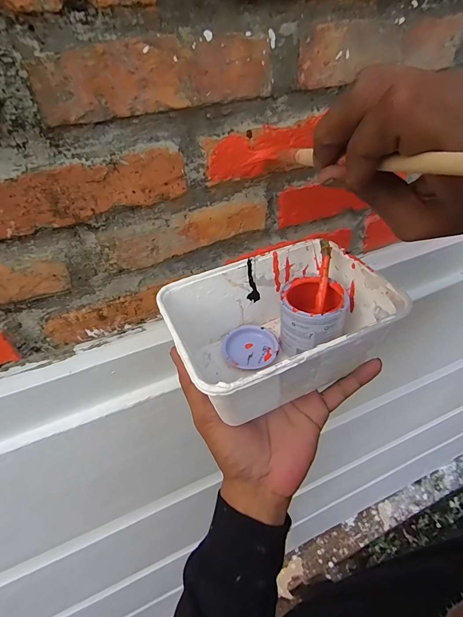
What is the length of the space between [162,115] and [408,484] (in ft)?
5.460

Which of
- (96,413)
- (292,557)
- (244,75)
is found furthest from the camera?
(292,557)

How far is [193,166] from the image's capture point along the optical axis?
272mm

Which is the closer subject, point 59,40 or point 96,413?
point 59,40

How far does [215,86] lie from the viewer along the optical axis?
238 mm

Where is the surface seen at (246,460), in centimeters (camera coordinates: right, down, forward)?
(1.2, 12.3, 26.8)

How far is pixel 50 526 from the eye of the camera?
664mm

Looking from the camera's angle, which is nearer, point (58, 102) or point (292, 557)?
point (58, 102)

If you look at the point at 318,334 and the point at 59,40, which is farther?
the point at 318,334

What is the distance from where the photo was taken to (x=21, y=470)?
682 mm

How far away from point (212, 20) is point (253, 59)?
3.6 centimetres

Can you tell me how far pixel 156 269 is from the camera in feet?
1.042

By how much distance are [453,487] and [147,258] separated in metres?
1.701

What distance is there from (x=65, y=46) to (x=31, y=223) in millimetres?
115

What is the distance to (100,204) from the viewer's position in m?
0.256

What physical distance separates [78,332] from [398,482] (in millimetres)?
1552

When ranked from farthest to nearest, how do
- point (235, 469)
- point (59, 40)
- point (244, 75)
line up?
point (235, 469), point (244, 75), point (59, 40)

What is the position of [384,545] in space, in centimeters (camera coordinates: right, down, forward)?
(62.9, 96.9, 136.0)

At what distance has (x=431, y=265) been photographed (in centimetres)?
51.2

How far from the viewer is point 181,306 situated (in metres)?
0.293

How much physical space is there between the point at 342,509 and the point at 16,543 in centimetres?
118.4

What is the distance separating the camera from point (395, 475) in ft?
4.666

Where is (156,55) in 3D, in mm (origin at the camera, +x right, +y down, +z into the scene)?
(-48, -161, 212)
